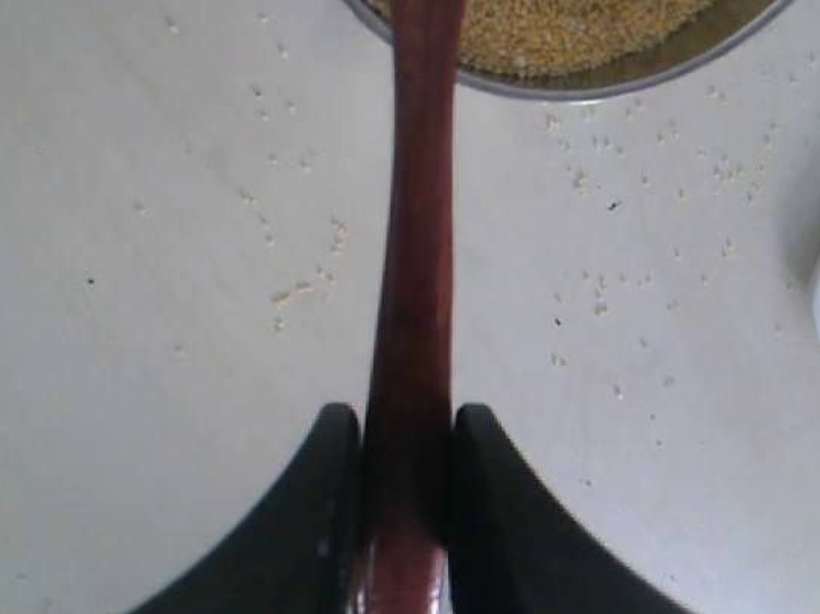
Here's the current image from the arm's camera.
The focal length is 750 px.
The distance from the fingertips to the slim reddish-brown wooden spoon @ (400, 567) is 0.019 m.
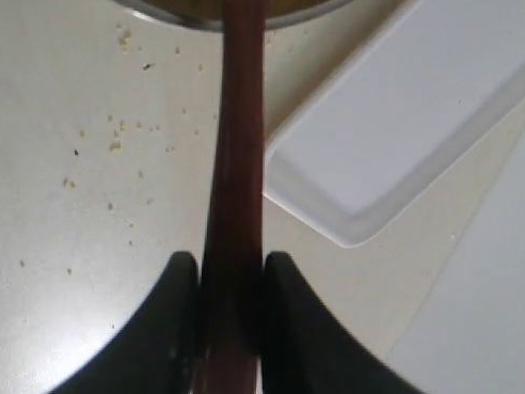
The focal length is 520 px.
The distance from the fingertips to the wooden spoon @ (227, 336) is 0.016 m.
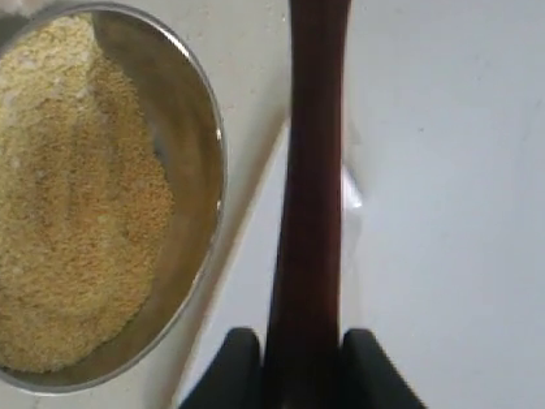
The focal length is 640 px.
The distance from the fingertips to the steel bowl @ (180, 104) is 0.177 m.
